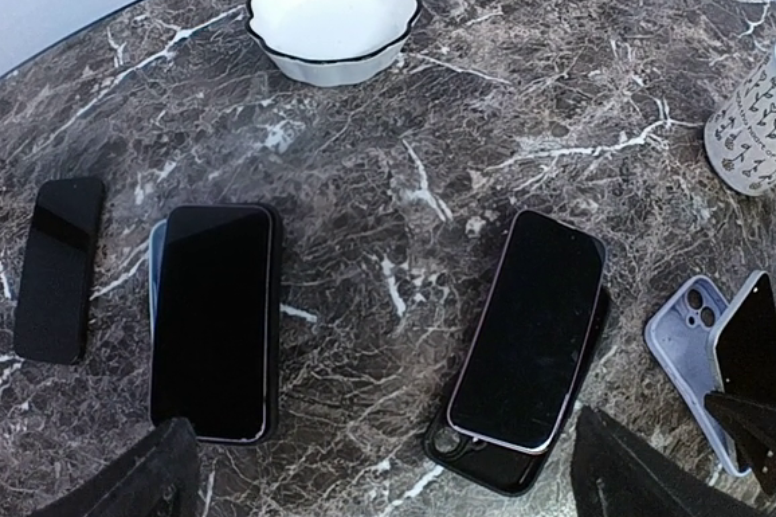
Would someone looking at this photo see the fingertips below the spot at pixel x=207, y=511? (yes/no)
No.
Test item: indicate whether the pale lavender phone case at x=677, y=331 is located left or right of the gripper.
For the pale lavender phone case at x=677, y=331, it's right.
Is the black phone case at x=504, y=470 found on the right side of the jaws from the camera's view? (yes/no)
yes
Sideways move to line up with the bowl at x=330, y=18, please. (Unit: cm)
Roughly 4.4 cm left.
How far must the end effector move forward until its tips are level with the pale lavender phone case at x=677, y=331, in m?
Roughly 0.150 m ahead of the tips.
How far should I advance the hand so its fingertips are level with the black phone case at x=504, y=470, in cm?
Approx. 9.1 cm.
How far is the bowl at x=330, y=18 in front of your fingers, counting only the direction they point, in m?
Looks like 0.350 m.
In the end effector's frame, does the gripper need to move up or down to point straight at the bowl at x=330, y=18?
In gripper coordinates, the vertical direction toward the bowl at x=330, y=18 is up.
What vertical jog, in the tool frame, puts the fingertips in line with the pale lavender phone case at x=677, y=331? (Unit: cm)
The gripper's vertical error to the pale lavender phone case at x=677, y=331, expressed in its own frame, is 10.5 cm down.
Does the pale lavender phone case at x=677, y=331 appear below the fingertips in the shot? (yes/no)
No.
